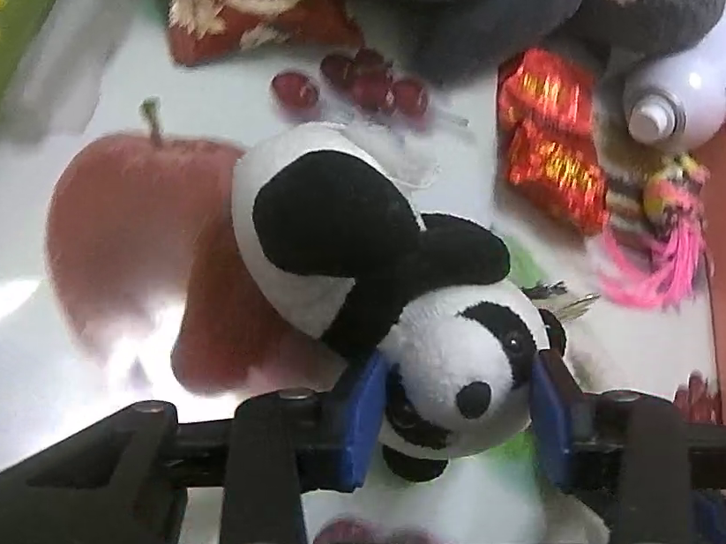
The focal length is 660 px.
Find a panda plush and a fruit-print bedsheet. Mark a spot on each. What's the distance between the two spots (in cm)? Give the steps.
Panda plush: pixel (361, 272), depth ≈ 15.2 cm
Fruit-print bedsheet: pixel (47, 344), depth ≈ 15.1 cm
Difference in the image plane ≈ 9.2 cm
Depth difference = 15.2 - 15.1 = 0.1 cm
Straight-line distance = √(difference in the image plane² + depth difference²) = √(9.2² + 0.1²) = 9.2 cm
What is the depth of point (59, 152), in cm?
17.5
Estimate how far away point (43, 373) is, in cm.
14.7
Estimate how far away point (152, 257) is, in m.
0.181
